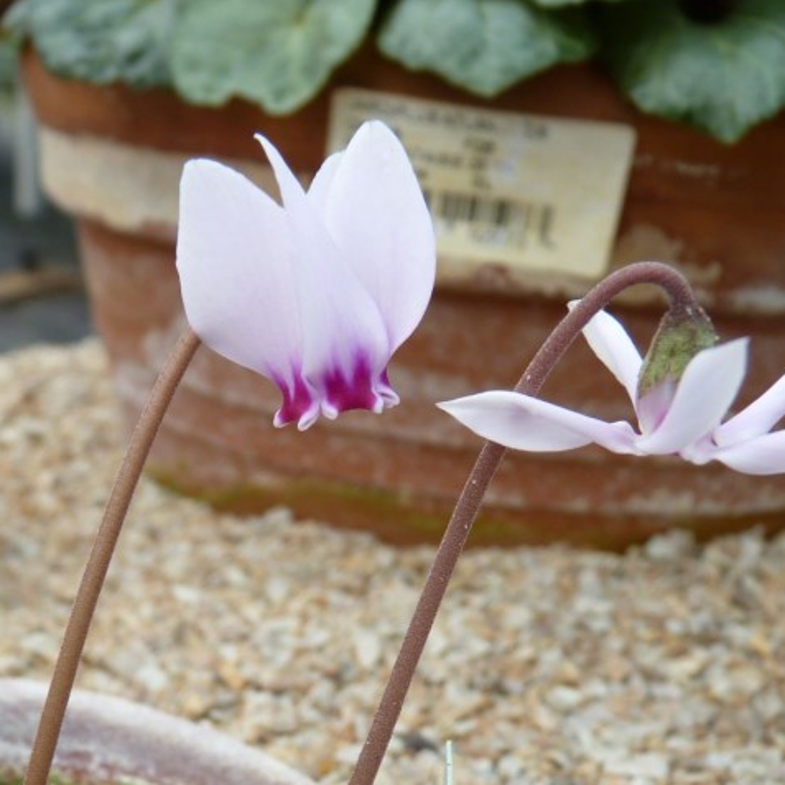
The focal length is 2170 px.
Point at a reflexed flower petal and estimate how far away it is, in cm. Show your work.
Location: (311, 272)
Edge pixels: (305, 427), (328, 160)
Apparent span = sqrt((328 - 305)**2 + (427 - 160)**2) = 268 px
True span ~ 2.4 cm
Distance = focal length * true span / apparent span = 2170 * 2.4 / 268 = 19.4 cm
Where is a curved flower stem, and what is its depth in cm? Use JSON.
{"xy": [407, 670], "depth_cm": 21.6}
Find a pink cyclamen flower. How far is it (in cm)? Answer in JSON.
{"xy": [695, 410], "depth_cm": 18.9}
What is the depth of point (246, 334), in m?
0.20
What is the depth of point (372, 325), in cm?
19.8
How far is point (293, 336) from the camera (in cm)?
19.7
